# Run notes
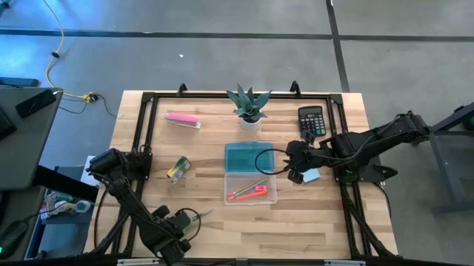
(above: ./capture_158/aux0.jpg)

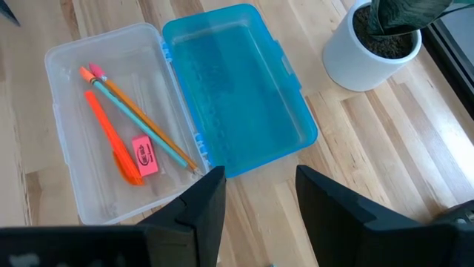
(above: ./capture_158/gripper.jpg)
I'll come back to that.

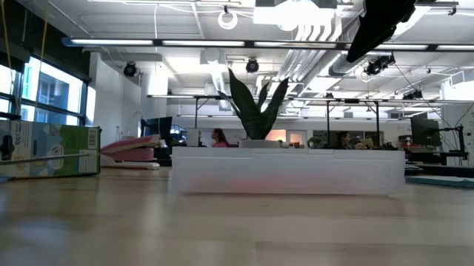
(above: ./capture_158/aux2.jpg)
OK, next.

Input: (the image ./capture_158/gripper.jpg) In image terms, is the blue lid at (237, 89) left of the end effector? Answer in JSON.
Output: {"result": true}
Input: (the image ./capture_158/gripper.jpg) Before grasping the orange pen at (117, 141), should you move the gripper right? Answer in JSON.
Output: {"result": false}
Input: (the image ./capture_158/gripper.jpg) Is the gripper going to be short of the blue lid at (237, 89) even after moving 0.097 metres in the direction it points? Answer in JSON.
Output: {"result": true}
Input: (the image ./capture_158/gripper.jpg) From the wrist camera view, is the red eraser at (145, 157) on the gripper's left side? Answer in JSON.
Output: {"result": true}
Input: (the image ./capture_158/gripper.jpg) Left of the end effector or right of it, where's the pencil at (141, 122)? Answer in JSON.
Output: {"result": "left"}
